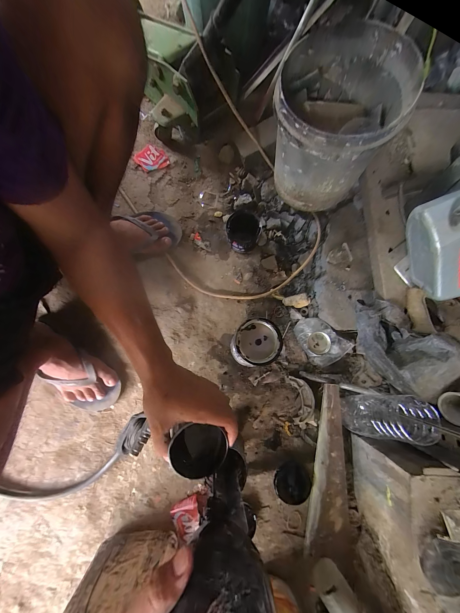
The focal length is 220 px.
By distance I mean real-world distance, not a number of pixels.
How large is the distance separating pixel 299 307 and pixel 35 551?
0.873 m

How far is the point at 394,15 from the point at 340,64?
0.595 feet

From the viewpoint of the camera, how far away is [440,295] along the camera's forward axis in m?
0.448

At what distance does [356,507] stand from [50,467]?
72.9cm

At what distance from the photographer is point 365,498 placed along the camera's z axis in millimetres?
481

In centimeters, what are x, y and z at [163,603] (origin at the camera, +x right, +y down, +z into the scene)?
(-4.7, 20.9, 15.3)

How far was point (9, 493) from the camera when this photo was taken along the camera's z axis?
0.499 meters

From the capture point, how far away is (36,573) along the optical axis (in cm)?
50.4

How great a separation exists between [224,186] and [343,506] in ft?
3.036

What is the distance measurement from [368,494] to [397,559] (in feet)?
0.313

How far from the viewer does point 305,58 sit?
442 mm

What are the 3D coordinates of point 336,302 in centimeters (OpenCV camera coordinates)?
(28.5, -1.1, 58.4)

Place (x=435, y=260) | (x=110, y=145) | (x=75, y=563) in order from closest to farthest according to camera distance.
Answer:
(x=110, y=145) → (x=435, y=260) → (x=75, y=563)

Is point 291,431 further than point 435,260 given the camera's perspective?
Yes

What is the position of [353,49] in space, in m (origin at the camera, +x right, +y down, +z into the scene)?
(0.259, -0.541, 0.457)

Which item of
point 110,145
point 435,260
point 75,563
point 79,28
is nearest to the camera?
point 79,28

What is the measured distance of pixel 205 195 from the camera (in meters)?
0.712

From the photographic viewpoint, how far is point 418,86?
1.322 ft

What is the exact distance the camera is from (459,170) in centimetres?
43.0

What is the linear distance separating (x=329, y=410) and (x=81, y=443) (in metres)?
0.614

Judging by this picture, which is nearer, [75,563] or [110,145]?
[110,145]

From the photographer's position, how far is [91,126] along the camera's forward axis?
0.281 metres

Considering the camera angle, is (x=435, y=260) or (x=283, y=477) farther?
(x=283, y=477)
